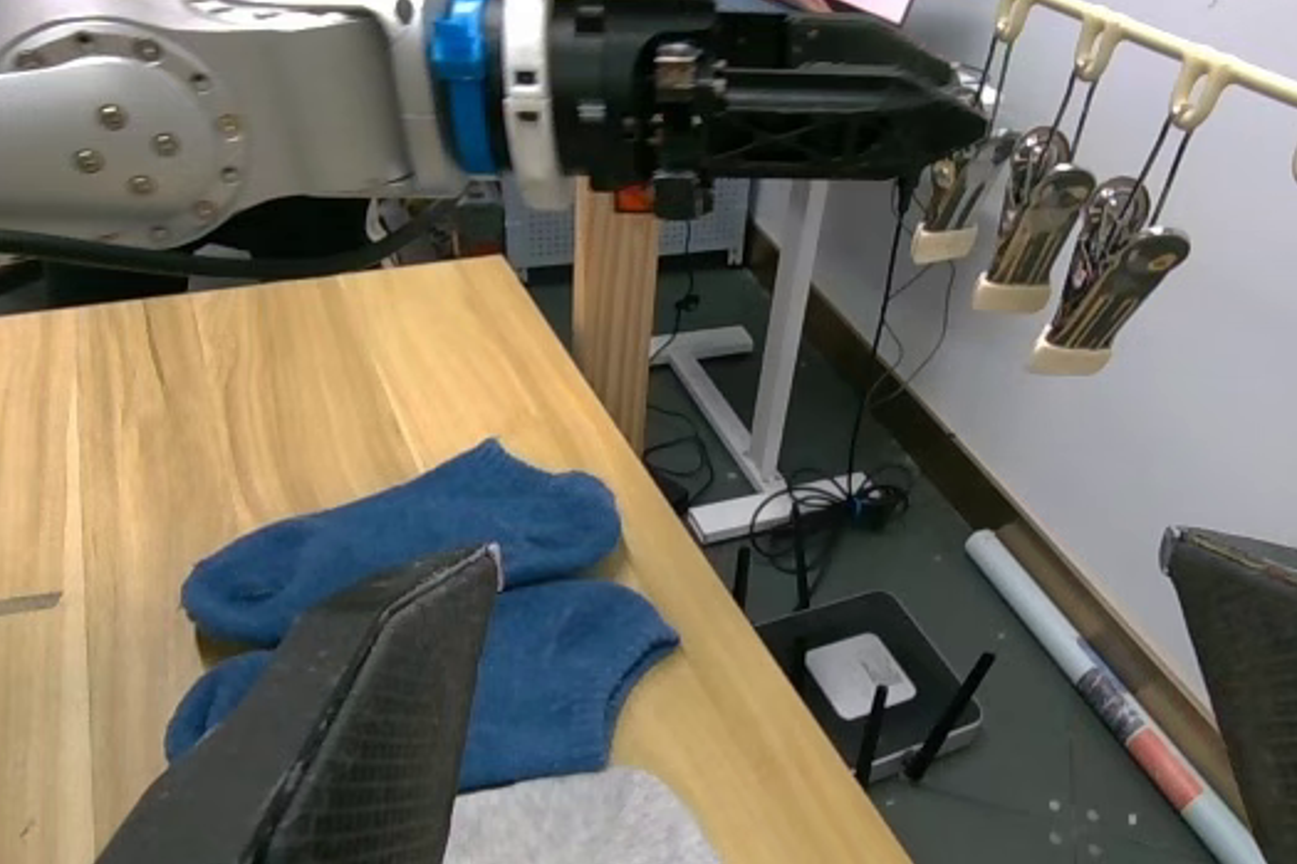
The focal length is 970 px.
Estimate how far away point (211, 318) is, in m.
0.582
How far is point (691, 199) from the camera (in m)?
0.284
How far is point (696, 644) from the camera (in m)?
0.432
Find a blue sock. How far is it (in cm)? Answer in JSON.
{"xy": [550, 523], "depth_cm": 45.6}
